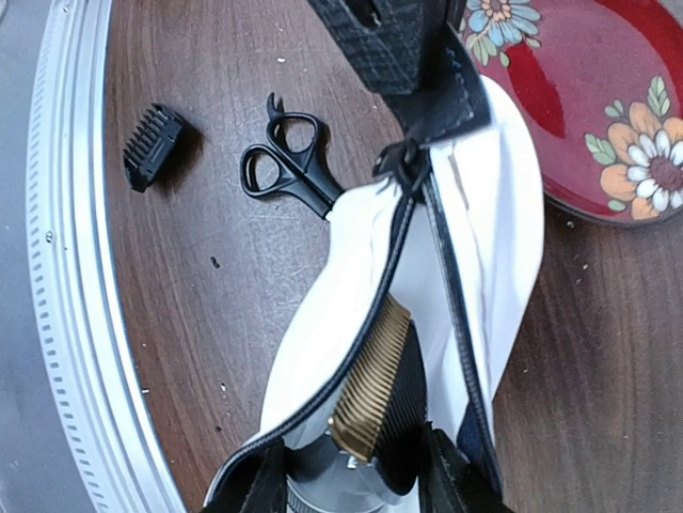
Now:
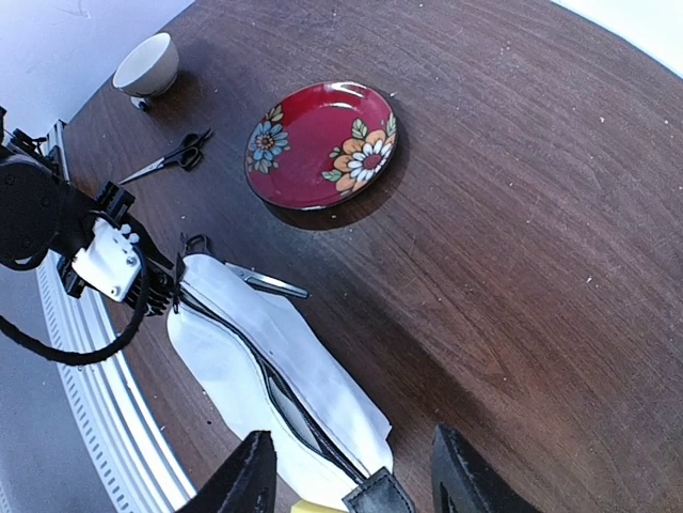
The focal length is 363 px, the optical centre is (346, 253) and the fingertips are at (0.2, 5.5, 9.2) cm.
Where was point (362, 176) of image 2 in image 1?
[646, 192]
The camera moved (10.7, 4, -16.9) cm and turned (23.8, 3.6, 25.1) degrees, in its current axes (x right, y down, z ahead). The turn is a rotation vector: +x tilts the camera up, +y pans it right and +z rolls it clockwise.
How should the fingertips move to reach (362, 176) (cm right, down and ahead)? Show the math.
In image 1: (646, 192)
Lens distortion: too large to triangulate
Depth by eye: about 32.0 cm
Right of the camera = (x - centre x) * depth / focal length = (362 - 346) * 32.0 / 363 = 1.4 cm
Down from the camera = (y - centre y) * depth / focal length = (176 - 253) * 32.0 / 363 = -6.8 cm
Offset = (right, down, depth) - fingertips = (1.4, -6.8, 32.0) - (0.2, 5.5, 9.2) = (1.2, -12.3, 22.8) cm
Between the fingers? no
